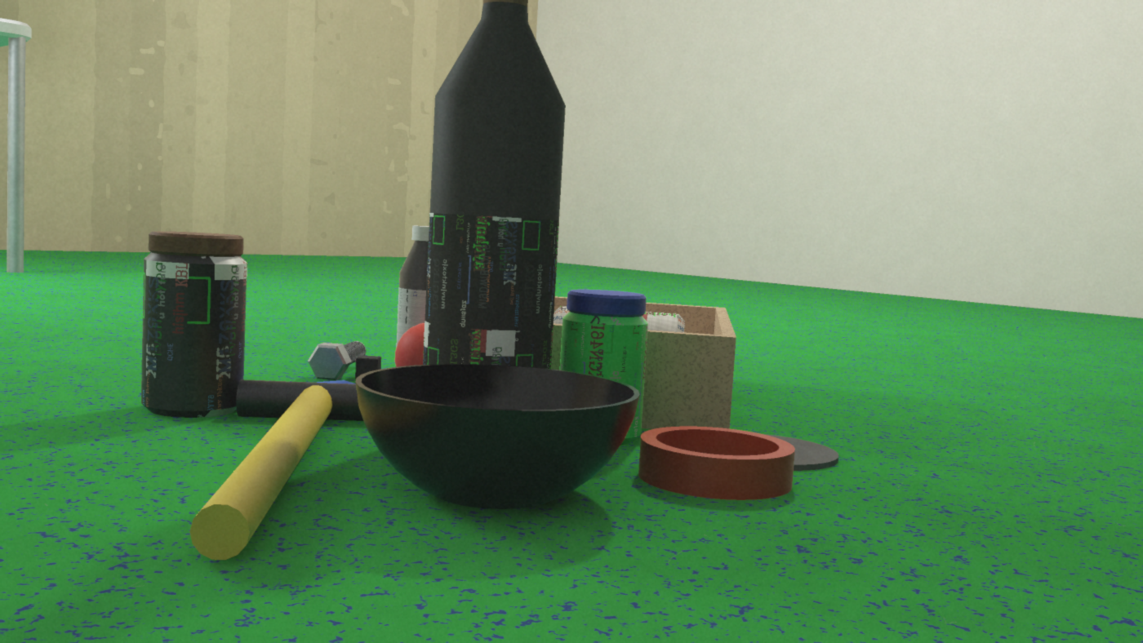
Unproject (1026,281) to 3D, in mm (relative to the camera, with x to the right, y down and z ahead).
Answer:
(1190, -106, 2766)

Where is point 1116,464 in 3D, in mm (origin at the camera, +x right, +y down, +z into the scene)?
(401, 105, 778)

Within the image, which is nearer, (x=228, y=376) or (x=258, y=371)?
(x=228, y=376)

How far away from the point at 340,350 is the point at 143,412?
21.8cm

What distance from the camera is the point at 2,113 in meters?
2.659

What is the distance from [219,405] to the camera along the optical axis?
75.9 cm

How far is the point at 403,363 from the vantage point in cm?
88.6

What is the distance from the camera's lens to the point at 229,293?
0.756 meters

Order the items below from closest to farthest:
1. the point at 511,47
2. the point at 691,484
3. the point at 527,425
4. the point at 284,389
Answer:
the point at 527,425 < the point at 691,484 < the point at 511,47 < the point at 284,389

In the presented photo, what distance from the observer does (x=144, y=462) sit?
2.036 feet

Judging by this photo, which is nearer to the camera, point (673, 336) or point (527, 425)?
point (527, 425)

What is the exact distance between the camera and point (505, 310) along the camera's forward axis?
684mm

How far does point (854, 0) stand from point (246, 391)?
273.1cm

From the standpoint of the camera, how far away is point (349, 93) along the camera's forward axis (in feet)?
11.144

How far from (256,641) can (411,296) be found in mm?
602

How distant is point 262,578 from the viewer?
0.439 metres

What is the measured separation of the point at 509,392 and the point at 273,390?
19.9 cm

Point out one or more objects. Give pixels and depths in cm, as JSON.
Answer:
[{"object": "hammer", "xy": [269, 458], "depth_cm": 54.4}, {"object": "bolt", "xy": [335, 359], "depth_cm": 95.1}]
